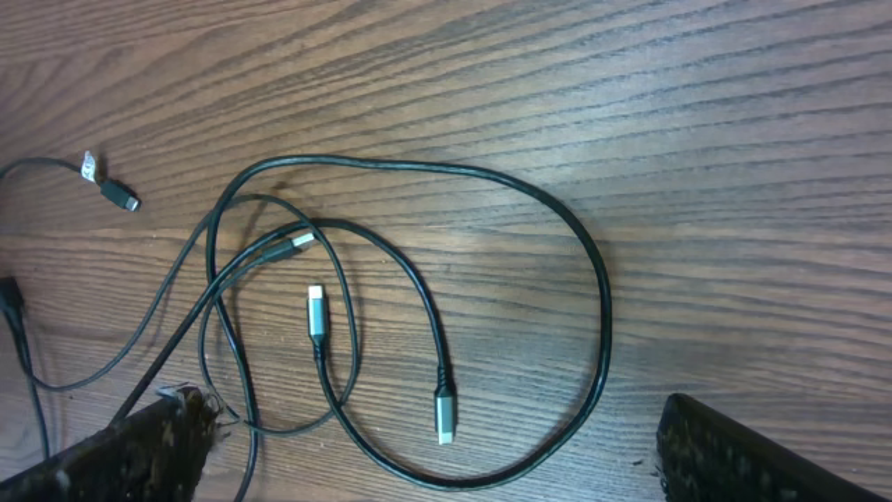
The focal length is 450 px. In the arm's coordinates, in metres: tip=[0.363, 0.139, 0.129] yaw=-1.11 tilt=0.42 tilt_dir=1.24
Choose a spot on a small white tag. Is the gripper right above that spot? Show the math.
Small white tag: at (88, 168)
Where the gripper would land: (525, 285)
Gap right in the picture: about -0.288 m
Gap up in the picture: about 0.060 m
Picture right, in the arm's axes = (cos(yaw), sin(yaw)) = (cos(-1.11), sin(-1.11)) = (0.445, -0.896)
Picture up, in the arm's axes = (-sin(yaw), cos(yaw)) = (0.896, 0.445)
Move = gap right * picture right + gap up * picture up = -0.288 * (0.445, -0.896) + 0.060 * (0.896, 0.445) = (-0.074, 0.285) m
Goal = tip + move = (0.363, 0.139) + (-0.074, 0.285) = (0.289, 0.424) m
Distance to move = sqrt((-0.074)^2 + 0.285^2) = 0.294 m
Lined up (within 0.02 m)? 0.294 >= 0.02, so no
